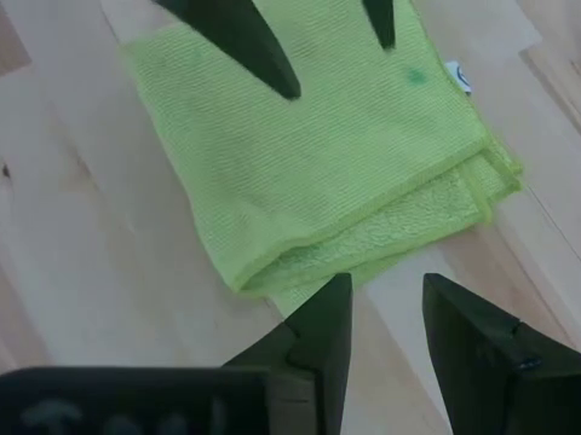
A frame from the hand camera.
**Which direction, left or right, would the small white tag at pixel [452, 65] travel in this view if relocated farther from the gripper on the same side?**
Right

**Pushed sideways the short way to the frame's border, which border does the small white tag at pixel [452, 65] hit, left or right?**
Right

